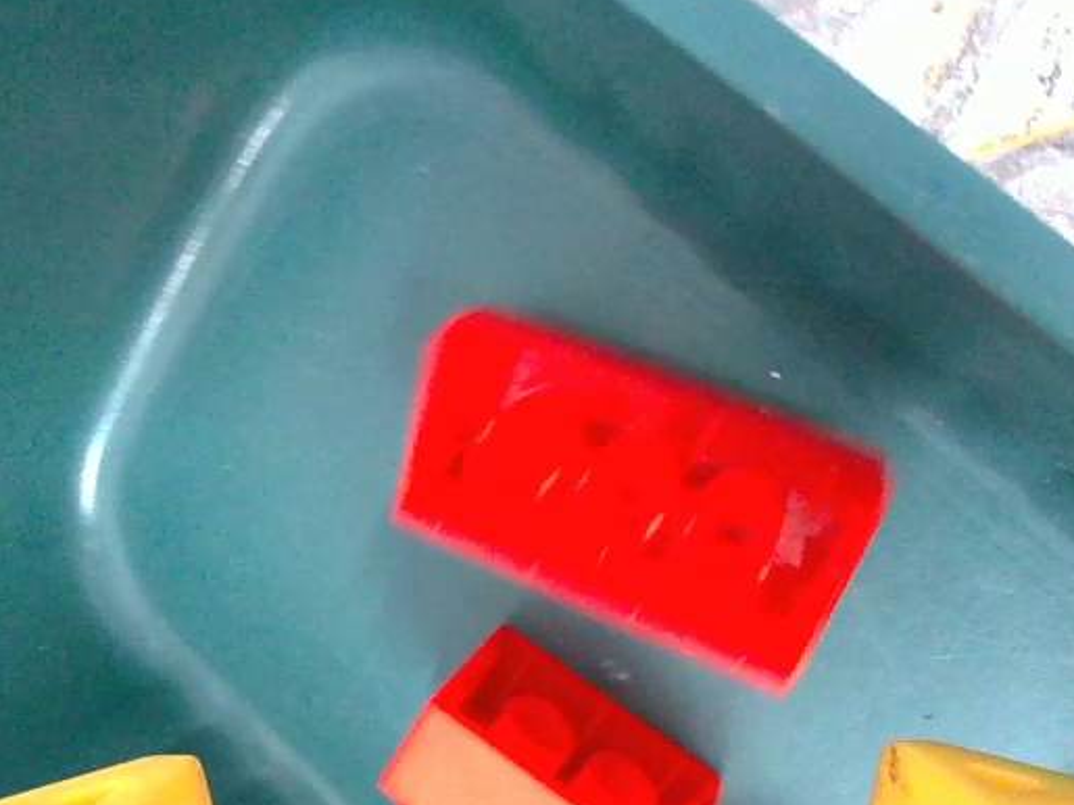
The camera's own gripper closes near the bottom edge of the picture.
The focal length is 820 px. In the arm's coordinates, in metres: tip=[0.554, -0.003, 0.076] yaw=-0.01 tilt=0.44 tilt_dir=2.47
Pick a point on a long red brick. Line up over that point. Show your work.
Long red brick: at (645, 491)
Where the gripper would land: (641, 637)
Error right in the image ≈ 0.007 m
Error up in the image ≈ 0.031 m
Image right, in the arm's axes = (cos(yaw), sin(yaw)) = (cos(-0.01), sin(-0.01)) = (1.000, -0.010)
Image up, in the arm's axes = (-sin(yaw), cos(yaw)) = (0.010, 1.000)
Move = error right × image right + error up × image up = 0.007 × (1.000, -0.010) + 0.031 × (0.010, 1.000) = (0.007, 0.031) m
Target = tip + move = (0.554, -0.003) + (0.007, 0.031) = (0.561, 0.028) m
Length of the move = √(0.007² + 0.031²) = 0.032 m
Lined up before moving (within 0.02 m)? 0.032 ≥ 0.02, so no
